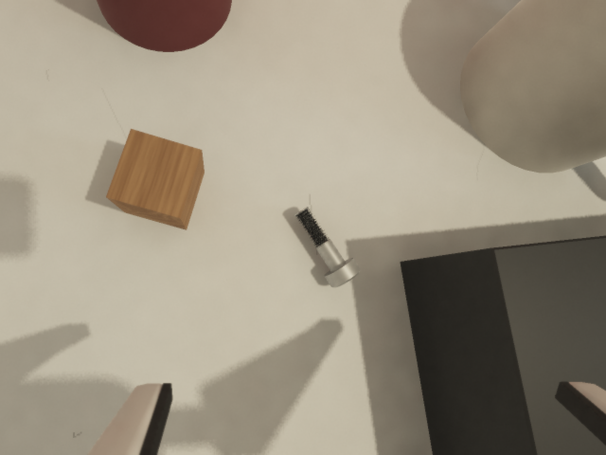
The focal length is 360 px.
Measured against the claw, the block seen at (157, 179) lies left.
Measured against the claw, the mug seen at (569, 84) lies right.
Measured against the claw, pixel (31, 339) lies left.
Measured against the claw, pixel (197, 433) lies left.
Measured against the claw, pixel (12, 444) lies left.
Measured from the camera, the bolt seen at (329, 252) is 16.0 cm away.
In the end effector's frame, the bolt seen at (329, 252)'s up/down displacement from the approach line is 0.7 cm up.
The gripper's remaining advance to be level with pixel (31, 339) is 5.9 cm.
